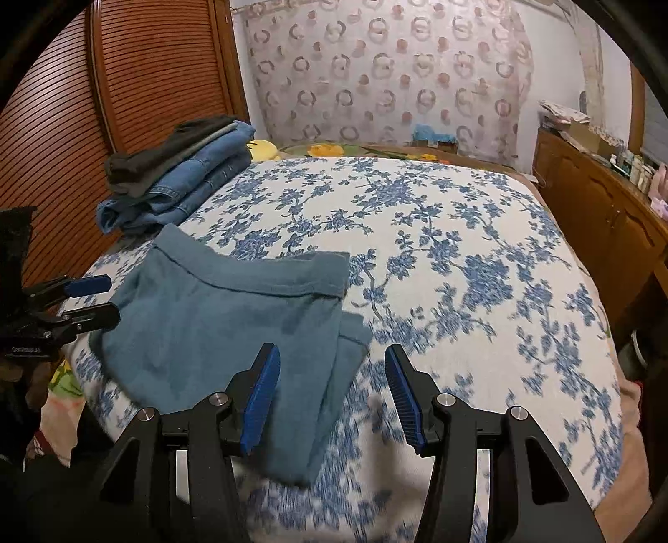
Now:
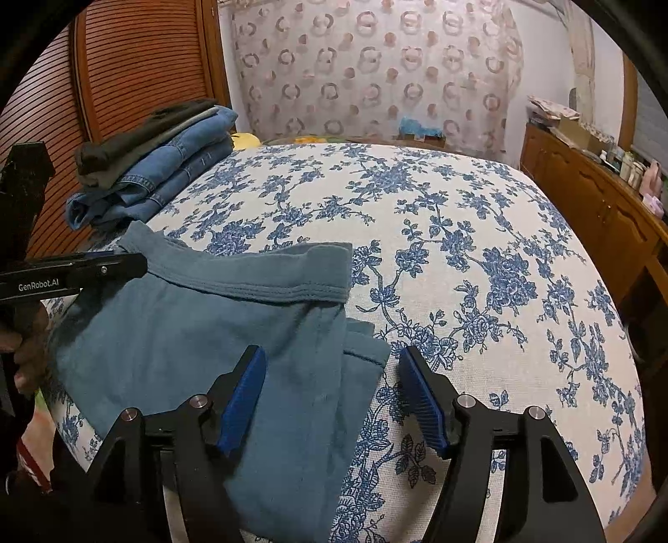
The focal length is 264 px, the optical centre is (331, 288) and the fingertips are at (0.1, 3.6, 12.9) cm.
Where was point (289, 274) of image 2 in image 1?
[299, 274]
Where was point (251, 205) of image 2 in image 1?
[269, 217]
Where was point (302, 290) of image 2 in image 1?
[308, 286]
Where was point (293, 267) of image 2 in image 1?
[302, 269]
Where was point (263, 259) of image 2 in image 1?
[278, 263]
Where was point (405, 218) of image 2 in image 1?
[399, 229]
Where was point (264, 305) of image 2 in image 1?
[277, 298]
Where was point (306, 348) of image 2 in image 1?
[309, 329]
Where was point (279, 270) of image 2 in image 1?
[291, 271]
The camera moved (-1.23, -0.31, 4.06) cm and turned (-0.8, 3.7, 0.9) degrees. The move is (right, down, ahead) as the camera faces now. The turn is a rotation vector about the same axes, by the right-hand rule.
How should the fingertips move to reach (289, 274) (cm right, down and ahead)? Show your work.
In image 1: (299, 274)
Lens distortion: small
With the camera's turn undone = (299, 274) rotated by (0.8, -3.7, -0.9) degrees = (281, 271)
Disparity in x = 281 − 289 = -8 px, too small to triangulate
Depth by eye ≈ 15.3 cm
Right of the camera = (x − centre x) × depth / focal length = (289 − 331) × 15.3 / 264 = -2.4 cm
Down from the camera = (y − centre y) × depth / focal length = (274 − 288) × 15.3 / 264 = -0.8 cm
Offset = (right, down, depth) − fingertips = (-2.4, -0.8, 15.3) − (0.1, 3.6, 12.9) = (-2.5, -4.4, 2.4) cm
Would closing now pinch that exact spot? no
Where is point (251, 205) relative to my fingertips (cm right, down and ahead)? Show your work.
In image 1: (269, 217)
Lens distortion: small
With the camera's turn undone = (269, 217) rotated by (0.8, -3.7, -0.9) degrees = (249, 213)
Disparity in y = 213 − 205 = 8 px, too small to triangulate
Depth by eye ≈ 25.1 cm
Right of the camera ≈ -8.1 cm
Down from the camera ≈ -8.4 cm
Offset = (right, down, depth) − fingertips = (-8.1, -8.4, 25.1) − (0.1, 3.6, 12.9) = (-8.2, -12.0, 12.2) cm
Would closing now pinch that exact spot? no
